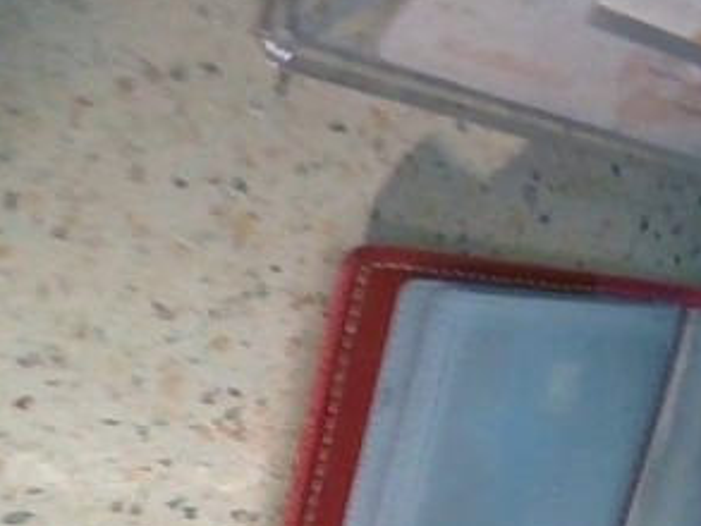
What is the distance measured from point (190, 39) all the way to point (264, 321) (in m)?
0.05

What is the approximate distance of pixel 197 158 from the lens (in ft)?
0.48

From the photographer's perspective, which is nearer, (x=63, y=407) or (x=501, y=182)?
(x=63, y=407)

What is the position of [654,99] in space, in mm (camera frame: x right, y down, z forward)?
(55, -30, 172)

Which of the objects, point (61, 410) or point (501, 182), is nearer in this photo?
point (61, 410)

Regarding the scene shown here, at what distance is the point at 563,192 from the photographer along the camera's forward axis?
18.1cm

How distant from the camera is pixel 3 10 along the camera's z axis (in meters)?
0.13

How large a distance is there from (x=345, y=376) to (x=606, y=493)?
0.225 feet

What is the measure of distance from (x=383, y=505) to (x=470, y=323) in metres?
0.04

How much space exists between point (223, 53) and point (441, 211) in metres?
0.05

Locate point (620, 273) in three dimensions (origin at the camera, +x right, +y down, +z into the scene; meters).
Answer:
(0.055, 0.002, 0.193)

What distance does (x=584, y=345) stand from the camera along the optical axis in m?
0.18

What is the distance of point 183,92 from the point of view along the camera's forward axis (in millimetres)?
143

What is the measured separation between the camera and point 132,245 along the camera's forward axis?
14.5 cm

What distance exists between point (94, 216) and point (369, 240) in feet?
0.16

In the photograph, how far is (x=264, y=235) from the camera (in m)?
0.15

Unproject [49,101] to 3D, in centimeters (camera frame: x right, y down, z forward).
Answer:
(-4.4, -2.3, 13.4)

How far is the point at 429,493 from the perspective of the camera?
169 mm

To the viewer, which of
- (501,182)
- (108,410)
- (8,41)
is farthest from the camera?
(501,182)

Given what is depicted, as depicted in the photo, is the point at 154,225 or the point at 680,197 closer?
the point at 154,225

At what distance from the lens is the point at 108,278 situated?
144 mm

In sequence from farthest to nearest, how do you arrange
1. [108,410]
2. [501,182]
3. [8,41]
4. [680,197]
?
1. [680,197]
2. [501,182]
3. [108,410]
4. [8,41]

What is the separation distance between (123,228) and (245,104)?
2.7 cm
